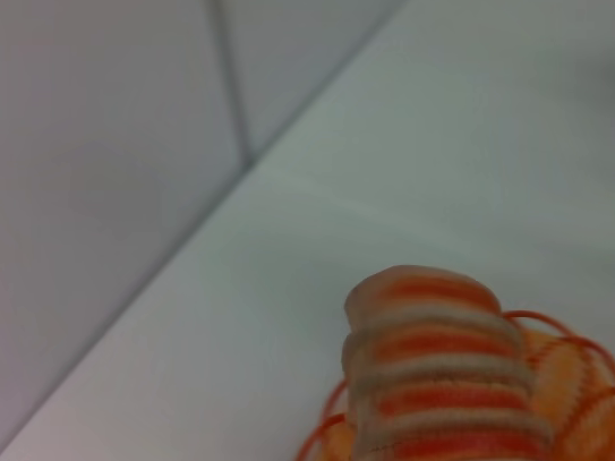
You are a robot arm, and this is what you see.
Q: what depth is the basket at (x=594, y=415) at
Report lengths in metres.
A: Depth: 0.320 m.
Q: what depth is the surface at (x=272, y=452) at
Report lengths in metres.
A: Depth: 0.352 m.
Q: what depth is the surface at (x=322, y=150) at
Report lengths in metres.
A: Depth: 0.506 m.
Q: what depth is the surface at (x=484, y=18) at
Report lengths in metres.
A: Depth: 0.596 m.
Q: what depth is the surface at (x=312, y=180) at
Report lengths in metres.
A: Depth: 0.485 m.
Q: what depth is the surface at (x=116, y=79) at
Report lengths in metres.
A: Depth: 0.359 m.
